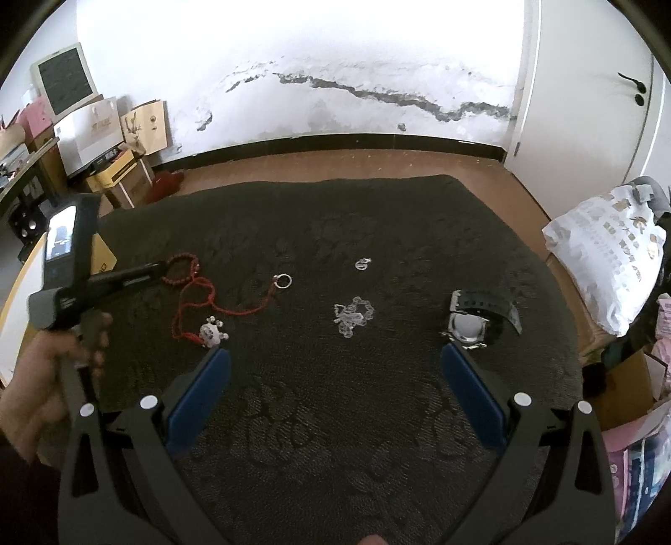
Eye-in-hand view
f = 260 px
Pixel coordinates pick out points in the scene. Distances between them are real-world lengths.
Input: Measure the straight-line distance from the spot at x=538, y=263 to the spot at x=140, y=237. Tell me briefly.
Output: It comes to 67.3 cm.
Input: At what distance from the camera does the spot at x=149, y=307 appear? Tell me briefly.
Output: It's roughly 27.4 cm from the lens.
Input: For the log: distance between the spot at x=505, y=194 and the spot at x=162, y=107? Tell me briefly.
Output: About 210.6 cm, straight-line.
Input: From where the camera stands, is the spot at x=162, y=107 or the spot at x=426, y=406 closer? Tell me briefly.
Output: Looks like the spot at x=426, y=406.
Input: Give me the depth of the spot at x=140, y=237. Tell me briefly.
Output: Around 36.8 cm.
Input: The spot at x=210, y=73 to the spot at x=426, y=406, how far? Tell me briefly.
Output: 170.3 cm
Input: What's the depth to the spot at x=505, y=194? Tell me briefly.
Output: Roughly 117.0 cm from the viewpoint.
